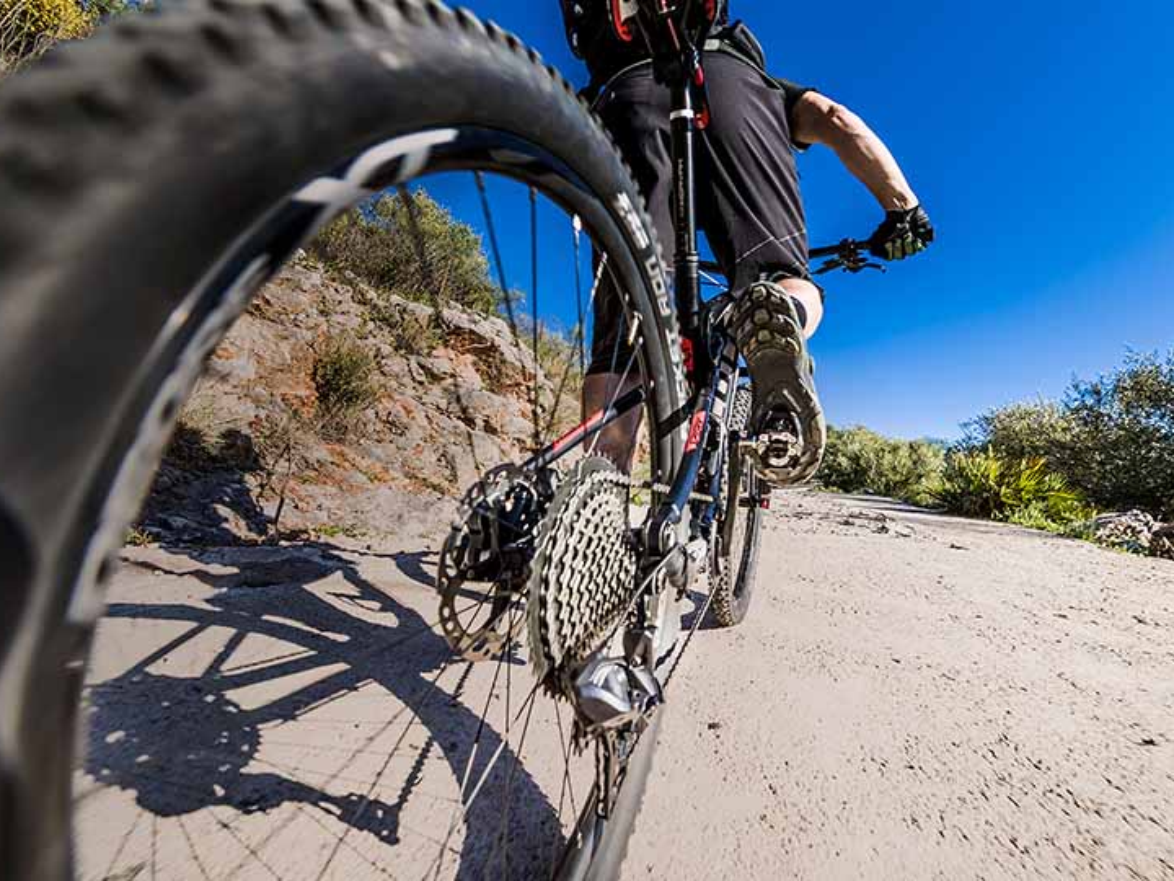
Question: How long is the cycling shoe? Roughly is fine. Spell it out.
Answer: Twenty-nine centimetres

Question: Tell me the distance between the camera and the black cycling shorts. Roughly is fine. Spell it out.
Answer: Ninety-nine centimetres

Question: From the cycling shoe at (780, 385), how far is the black cycling shorts at (721, 173)? Roughly is fine. Spell it out.
Answer: Thirty-five centimetres

Question: What's the range from the camera to the cycling shoe? Roughly is fine. Spell it out.
Answer: Ninety-one centimetres

